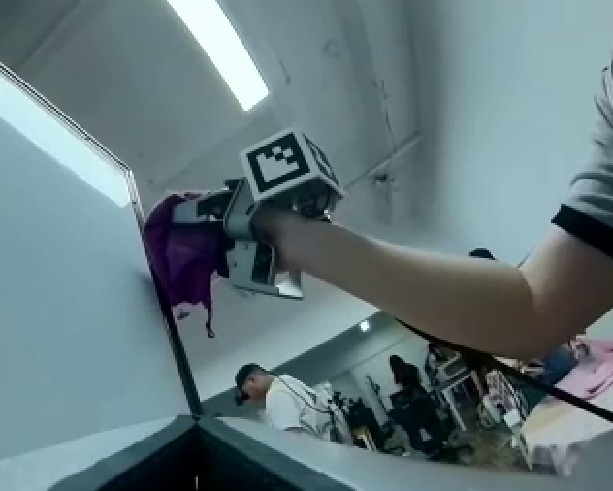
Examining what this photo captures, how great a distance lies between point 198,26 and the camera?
1195 millimetres

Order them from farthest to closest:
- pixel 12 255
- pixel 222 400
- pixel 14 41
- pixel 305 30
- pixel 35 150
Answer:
pixel 222 400 > pixel 305 30 > pixel 14 41 > pixel 35 150 > pixel 12 255

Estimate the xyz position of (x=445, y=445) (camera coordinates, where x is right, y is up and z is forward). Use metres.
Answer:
(1.777, -2.206, 3.120)

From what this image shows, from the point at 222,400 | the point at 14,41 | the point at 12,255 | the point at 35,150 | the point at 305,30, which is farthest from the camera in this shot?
the point at 222,400

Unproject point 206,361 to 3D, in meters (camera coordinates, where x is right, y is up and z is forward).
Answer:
(-1.498, -1.872, 4.264)

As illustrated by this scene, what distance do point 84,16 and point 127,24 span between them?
0.271 meters

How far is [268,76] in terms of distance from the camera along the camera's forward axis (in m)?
2.153

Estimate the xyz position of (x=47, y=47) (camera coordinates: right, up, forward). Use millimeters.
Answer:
(-1423, 1305, 1149)

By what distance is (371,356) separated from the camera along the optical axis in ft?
14.501

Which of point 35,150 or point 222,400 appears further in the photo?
point 222,400

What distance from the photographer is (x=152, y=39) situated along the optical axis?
5.070 ft

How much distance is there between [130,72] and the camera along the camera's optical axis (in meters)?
1.612

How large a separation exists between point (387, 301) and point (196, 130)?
2392 millimetres

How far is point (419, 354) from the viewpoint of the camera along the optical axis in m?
4.523

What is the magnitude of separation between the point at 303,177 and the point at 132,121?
2.207 metres

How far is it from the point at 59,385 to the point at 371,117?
3336 millimetres

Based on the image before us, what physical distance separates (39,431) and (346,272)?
274 mm

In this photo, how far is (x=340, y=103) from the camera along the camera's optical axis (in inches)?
107.82

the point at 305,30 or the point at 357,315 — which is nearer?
the point at 305,30

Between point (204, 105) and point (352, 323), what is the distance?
3373 millimetres

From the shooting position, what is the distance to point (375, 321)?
453.1cm

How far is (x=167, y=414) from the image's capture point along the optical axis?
20.6 cm
